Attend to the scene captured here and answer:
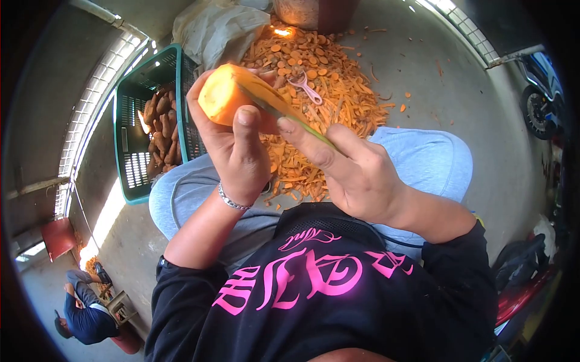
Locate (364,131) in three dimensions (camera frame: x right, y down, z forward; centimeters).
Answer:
(26.5, -18.2, 61.9)

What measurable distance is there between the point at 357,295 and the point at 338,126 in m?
0.173

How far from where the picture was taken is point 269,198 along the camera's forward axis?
2.446 ft

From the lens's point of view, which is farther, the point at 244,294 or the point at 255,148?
the point at 244,294

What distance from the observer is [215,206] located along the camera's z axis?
20.7 centimetres

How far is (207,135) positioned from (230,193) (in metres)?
0.068

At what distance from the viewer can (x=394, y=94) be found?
0.667 meters

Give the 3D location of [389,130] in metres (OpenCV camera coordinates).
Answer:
(0.336, -0.177, 0.555)

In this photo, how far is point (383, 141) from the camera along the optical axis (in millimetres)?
515

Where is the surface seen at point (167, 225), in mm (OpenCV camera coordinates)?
(-228, 82, 282)

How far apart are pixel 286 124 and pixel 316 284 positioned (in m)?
0.163

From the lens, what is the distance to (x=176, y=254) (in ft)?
0.755

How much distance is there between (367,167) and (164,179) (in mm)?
352

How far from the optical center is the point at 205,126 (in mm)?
143

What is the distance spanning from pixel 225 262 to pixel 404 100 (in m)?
0.898

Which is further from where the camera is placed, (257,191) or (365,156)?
(257,191)

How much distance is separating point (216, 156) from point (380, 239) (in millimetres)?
312

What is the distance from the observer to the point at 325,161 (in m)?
0.140

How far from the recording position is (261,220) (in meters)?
0.390

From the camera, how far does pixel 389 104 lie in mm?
675
